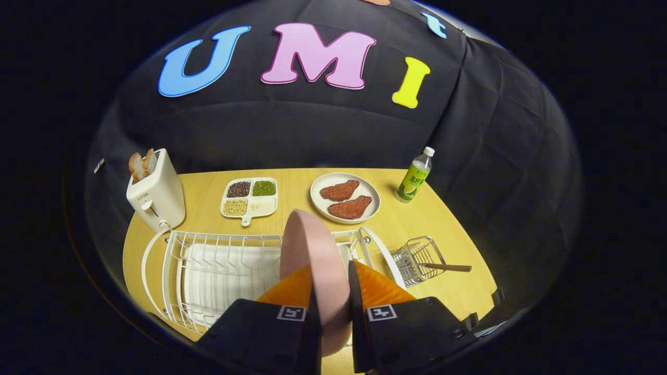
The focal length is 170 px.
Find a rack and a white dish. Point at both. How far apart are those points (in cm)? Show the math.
Rack: pixel (219, 270), depth ≈ 25.3 cm
White dish: pixel (345, 198), depth ≈ 48.1 cm
Gap in the image plane ≈ 31.4 cm
Depth gap = 48.1 - 25.3 = 22.8 cm
Straight-line distance = √(gap in the image plane² + depth gap²) = √(31.4² + 22.8²) = 38.8 cm
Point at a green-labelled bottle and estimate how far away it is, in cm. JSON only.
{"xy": [415, 177], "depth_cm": 45.6}
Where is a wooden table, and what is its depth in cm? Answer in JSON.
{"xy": [442, 228], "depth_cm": 45.9}
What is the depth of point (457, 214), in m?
0.850
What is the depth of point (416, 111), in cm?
63.9
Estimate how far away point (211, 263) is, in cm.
25.8
